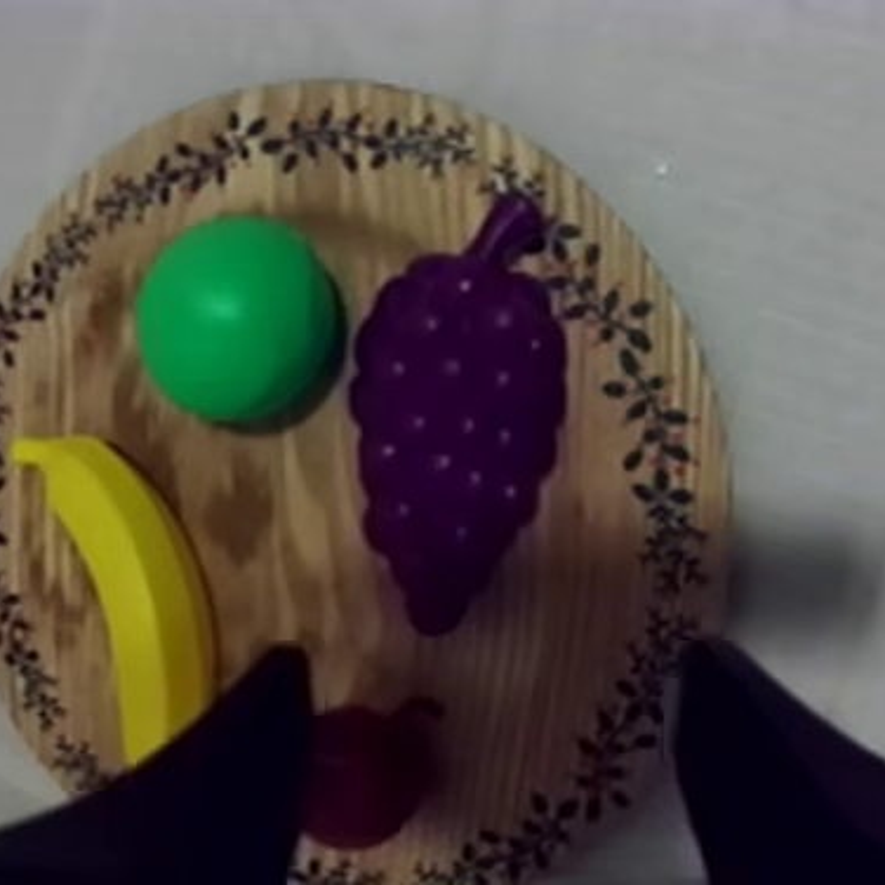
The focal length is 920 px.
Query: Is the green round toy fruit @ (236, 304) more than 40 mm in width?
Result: Yes
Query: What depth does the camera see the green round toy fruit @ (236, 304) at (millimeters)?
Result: Depth: 281 mm.
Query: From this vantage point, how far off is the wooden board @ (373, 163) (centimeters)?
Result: Somewhere near 32 cm.
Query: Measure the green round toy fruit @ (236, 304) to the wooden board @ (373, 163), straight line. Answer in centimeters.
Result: It's about 8 cm.
